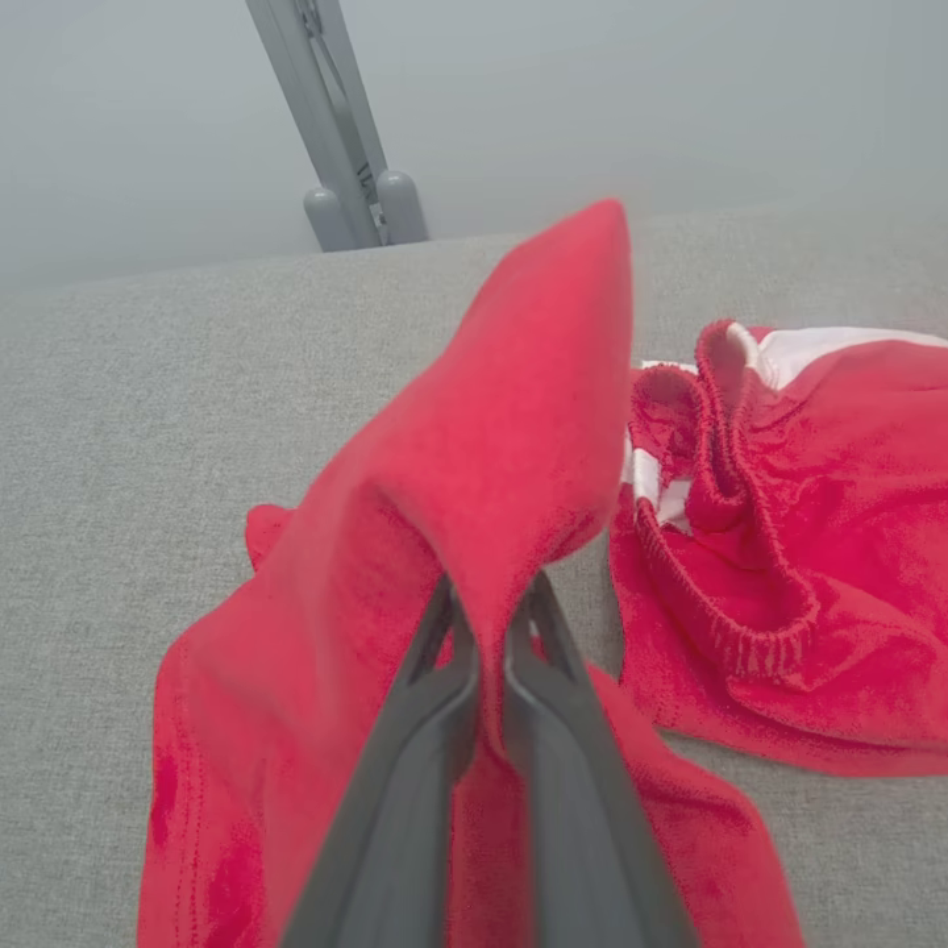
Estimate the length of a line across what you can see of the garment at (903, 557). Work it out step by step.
Physical span ≈ 15.0 cm
Opposite edges: (893, 774), (914, 334)
Span in the image = √((914 − 893)² + (774 − 334)²) = 441 px
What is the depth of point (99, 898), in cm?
21.1
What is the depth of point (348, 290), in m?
0.377
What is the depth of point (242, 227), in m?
0.692
